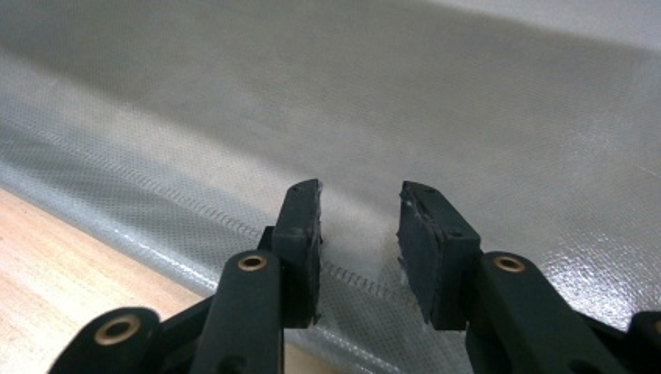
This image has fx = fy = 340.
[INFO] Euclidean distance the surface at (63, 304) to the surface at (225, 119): 86 mm
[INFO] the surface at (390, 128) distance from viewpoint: 141 mm
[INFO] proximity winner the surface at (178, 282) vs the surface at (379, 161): the surface at (178, 282)
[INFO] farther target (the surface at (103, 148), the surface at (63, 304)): the surface at (103, 148)
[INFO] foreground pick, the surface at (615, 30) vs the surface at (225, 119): the surface at (225, 119)
